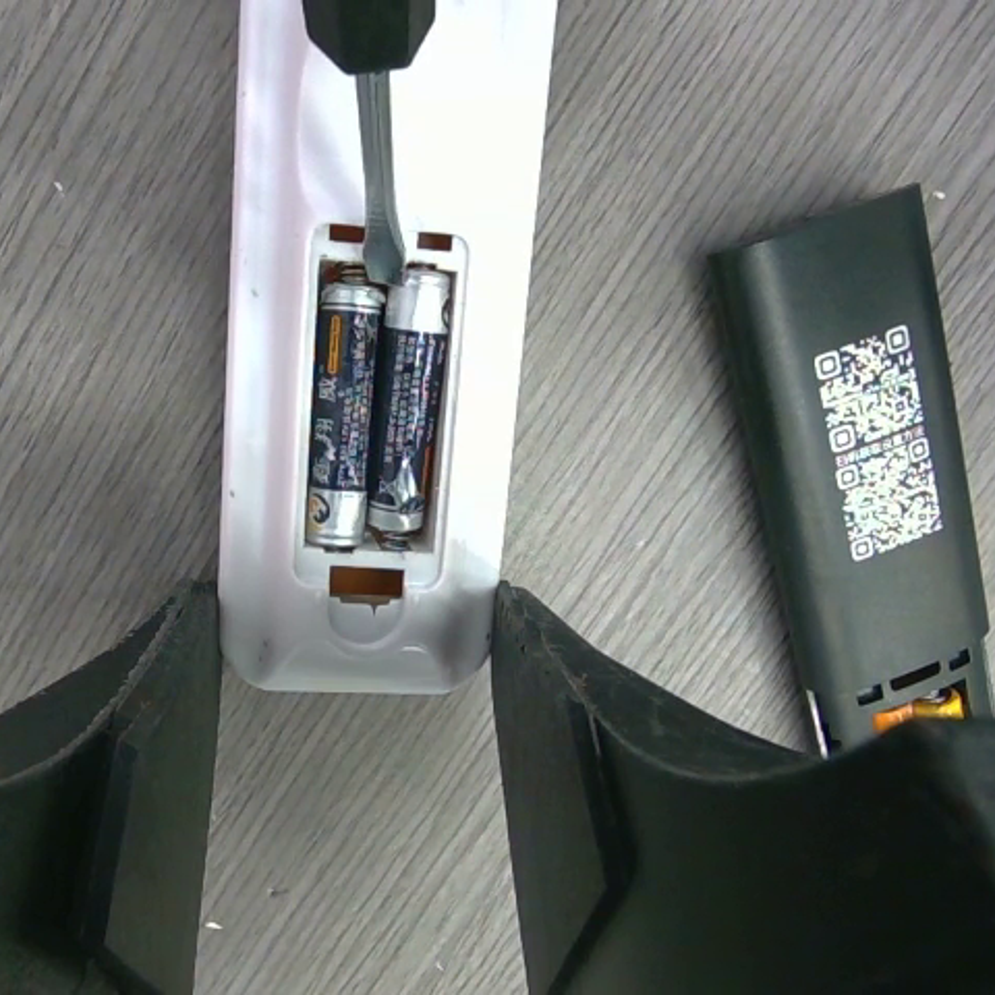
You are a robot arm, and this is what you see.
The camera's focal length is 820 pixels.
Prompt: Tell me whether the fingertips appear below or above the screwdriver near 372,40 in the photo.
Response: below

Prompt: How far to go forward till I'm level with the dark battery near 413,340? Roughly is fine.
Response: 2 centimeters

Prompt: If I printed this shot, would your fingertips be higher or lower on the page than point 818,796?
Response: higher

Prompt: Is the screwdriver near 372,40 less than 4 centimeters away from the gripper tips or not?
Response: no

